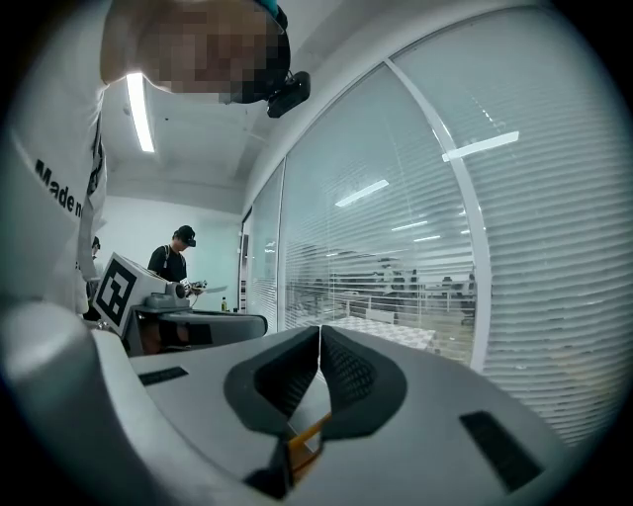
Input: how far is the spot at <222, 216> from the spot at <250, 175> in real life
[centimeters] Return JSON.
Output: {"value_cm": 94.6}
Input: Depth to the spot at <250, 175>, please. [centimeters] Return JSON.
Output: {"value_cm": 245.6}
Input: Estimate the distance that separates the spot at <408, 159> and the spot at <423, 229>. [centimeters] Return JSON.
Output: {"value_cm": 24.3}
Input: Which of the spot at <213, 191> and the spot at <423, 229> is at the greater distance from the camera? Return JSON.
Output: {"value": "spot at <213, 191>"}
